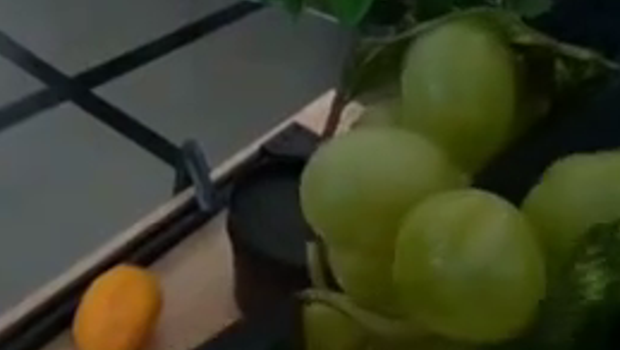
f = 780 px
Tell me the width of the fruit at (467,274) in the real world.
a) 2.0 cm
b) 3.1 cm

a

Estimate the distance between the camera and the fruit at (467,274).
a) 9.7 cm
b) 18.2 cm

a

